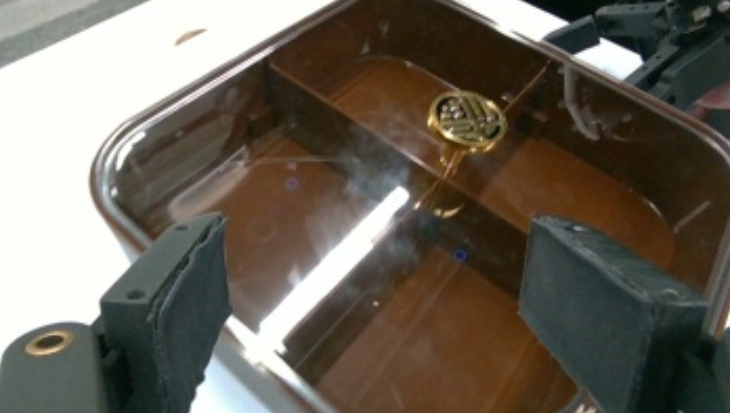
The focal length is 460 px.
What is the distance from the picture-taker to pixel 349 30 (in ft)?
1.035

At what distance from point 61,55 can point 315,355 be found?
0.321 m

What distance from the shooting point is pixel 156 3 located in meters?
0.403

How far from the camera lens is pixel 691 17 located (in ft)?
0.942

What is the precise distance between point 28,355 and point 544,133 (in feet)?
1.042

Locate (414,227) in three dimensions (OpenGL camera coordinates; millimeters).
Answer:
(28, -12, -262)

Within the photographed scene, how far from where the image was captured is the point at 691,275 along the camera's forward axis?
0.230 m

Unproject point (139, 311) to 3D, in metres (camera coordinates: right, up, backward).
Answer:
(-0.034, -0.016, -0.065)

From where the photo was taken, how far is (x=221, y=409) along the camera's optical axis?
0.198 metres

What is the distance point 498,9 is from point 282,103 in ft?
0.873

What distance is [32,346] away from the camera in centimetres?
6.2

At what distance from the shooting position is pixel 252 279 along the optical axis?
23.3cm

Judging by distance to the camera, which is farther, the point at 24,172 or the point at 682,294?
the point at 24,172

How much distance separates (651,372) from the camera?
0.070 m

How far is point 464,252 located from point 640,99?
0.133 metres

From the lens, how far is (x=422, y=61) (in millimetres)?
348

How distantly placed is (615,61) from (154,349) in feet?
1.434

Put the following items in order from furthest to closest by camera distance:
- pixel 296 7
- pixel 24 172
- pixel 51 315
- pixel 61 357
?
pixel 296 7
pixel 24 172
pixel 51 315
pixel 61 357

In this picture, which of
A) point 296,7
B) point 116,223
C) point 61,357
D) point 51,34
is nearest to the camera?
point 61,357

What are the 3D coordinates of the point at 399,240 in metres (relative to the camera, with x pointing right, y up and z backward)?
(0.019, -0.019, -0.257)

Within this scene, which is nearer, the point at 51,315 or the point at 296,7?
the point at 51,315

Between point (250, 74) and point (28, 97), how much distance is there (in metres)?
0.187

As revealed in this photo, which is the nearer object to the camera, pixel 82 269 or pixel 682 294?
pixel 682 294
